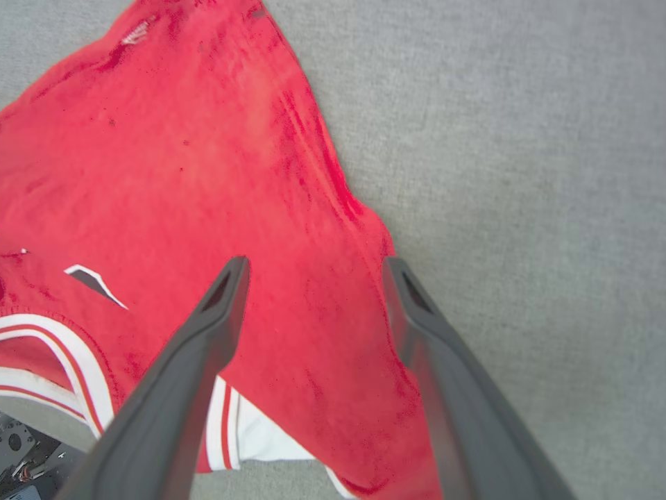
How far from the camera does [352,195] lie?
0.17 meters

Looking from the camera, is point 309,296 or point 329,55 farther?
point 329,55

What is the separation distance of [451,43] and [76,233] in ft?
0.75

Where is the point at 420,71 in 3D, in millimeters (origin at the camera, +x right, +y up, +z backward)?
(46, 95, -182)

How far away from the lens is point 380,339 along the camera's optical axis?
158 millimetres

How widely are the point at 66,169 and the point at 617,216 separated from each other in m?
0.30

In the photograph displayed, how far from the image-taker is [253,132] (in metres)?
0.18

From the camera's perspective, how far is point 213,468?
177 mm

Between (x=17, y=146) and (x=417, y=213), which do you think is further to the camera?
(x=17, y=146)

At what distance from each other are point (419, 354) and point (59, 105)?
26.1cm

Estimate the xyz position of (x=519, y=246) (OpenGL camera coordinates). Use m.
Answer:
(0.092, 0.002, -0.171)

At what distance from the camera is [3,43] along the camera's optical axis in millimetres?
224

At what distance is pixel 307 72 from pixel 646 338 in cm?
21.8

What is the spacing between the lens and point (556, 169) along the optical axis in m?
0.17

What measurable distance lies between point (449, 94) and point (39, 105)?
10.07 inches

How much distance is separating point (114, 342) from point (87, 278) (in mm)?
50

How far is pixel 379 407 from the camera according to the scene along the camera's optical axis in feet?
0.52

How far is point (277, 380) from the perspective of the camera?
16.4 cm

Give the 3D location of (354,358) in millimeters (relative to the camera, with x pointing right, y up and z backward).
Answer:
(10, -51, -159)

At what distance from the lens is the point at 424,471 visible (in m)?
0.15

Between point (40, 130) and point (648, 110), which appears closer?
point (648, 110)
